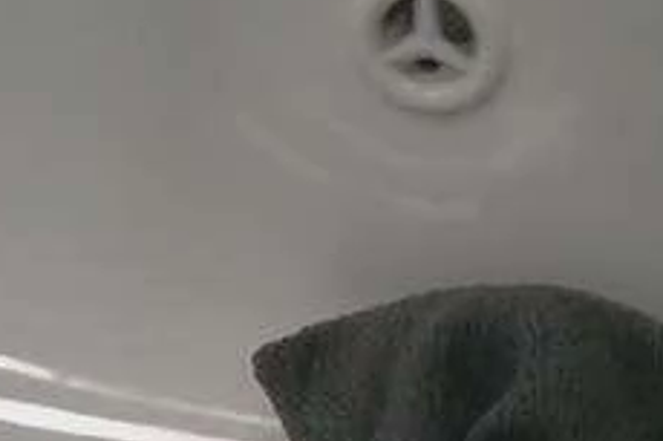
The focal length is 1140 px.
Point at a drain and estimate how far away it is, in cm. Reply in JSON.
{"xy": [430, 36], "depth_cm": 20.1}
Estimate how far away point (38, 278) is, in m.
0.258
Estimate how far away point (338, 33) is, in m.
0.207
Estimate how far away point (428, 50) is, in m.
0.202
